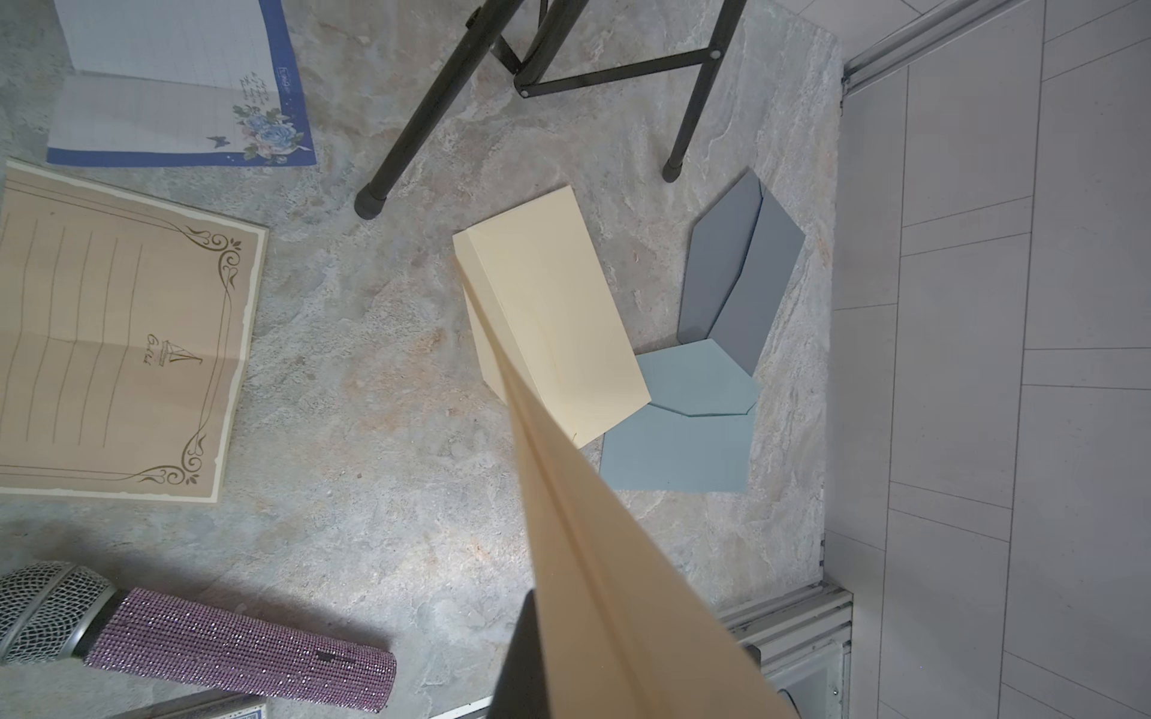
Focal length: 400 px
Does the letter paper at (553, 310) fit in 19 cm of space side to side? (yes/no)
Yes

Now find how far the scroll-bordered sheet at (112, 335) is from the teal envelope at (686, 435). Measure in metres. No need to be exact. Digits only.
0.49

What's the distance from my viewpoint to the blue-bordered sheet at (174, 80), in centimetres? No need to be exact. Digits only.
26

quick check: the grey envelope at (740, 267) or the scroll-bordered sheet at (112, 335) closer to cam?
scroll-bordered sheet

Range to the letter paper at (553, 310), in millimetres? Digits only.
384

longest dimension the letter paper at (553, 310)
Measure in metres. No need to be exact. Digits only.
0.22

